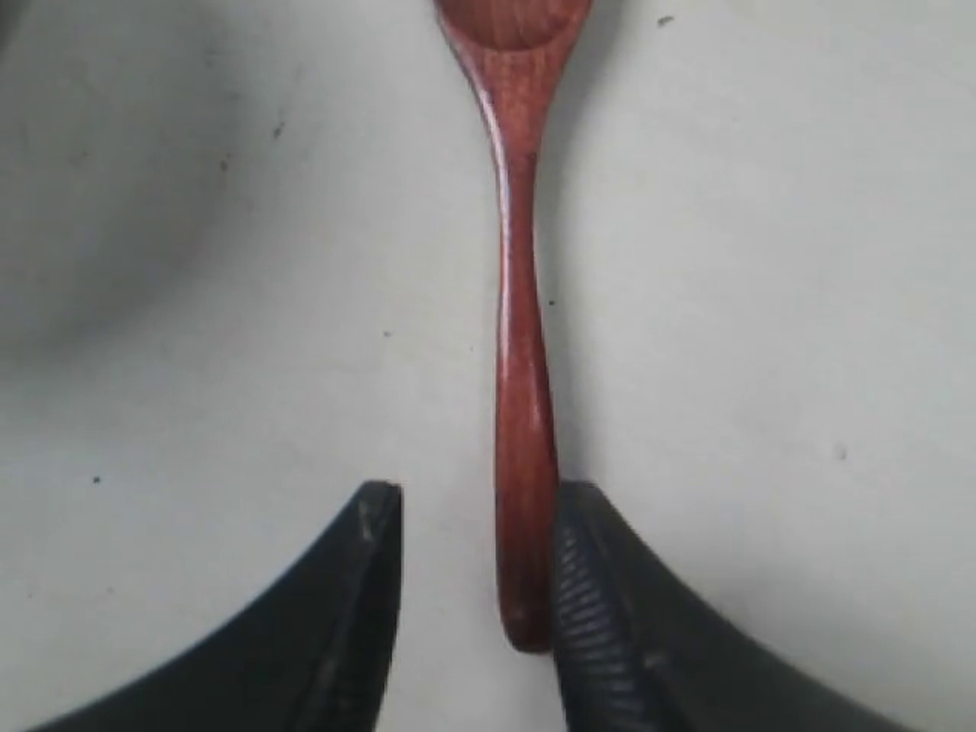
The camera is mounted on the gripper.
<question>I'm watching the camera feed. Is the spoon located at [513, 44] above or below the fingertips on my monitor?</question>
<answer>In the frame, the spoon located at [513, 44] is above the fingertips.</answer>
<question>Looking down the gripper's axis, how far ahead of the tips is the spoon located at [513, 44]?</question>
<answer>7.8 centimetres in the pointing direction.</answer>
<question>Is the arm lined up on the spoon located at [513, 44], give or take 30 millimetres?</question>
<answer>nope</answer>
